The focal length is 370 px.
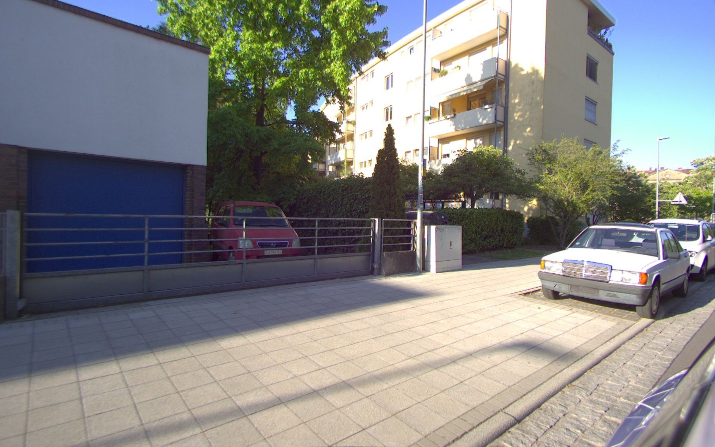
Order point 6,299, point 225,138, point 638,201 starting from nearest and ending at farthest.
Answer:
point 6,299
point 225,138
point 638,201

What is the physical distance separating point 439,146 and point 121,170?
22.7m

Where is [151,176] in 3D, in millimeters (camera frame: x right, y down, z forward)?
(-4426, -901, 8134)

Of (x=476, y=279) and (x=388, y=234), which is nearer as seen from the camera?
(x=476, y=279)

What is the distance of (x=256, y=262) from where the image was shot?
660 cm

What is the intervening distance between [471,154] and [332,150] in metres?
31.6

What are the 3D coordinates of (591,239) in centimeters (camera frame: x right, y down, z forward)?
(512, 42, 794)

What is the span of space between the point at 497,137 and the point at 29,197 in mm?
23667

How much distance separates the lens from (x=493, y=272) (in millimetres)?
8834

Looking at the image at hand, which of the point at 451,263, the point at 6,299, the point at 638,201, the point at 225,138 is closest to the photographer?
the point at 6,299

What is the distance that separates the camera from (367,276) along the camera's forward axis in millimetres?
7853

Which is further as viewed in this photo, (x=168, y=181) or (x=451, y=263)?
(x=451, y=263)

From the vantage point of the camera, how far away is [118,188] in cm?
774

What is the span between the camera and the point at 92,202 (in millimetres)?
7463

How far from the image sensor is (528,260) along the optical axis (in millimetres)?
11560

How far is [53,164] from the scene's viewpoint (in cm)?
705

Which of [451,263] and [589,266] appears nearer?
[589,266]

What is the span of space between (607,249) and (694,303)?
6.90ft

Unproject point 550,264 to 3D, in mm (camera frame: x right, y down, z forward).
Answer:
(3550, 780, 6626)

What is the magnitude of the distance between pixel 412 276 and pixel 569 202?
12.4 m

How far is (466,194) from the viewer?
16.8 meters

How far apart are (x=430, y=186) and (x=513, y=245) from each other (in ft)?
14.3

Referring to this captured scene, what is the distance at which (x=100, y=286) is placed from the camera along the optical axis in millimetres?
5120
